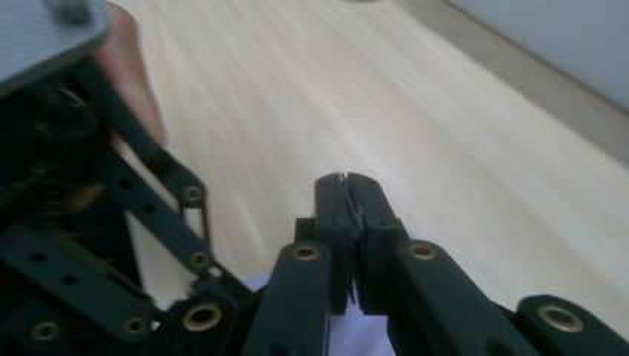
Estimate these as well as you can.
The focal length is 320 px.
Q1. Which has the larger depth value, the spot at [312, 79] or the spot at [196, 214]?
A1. the spot at [312, 79]

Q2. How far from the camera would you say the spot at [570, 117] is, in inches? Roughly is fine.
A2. approximately 7 inches

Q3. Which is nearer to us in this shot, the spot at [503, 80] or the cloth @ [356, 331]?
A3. the cloth @ [356, 331]

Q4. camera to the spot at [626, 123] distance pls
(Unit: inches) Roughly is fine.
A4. approximately 7 inches

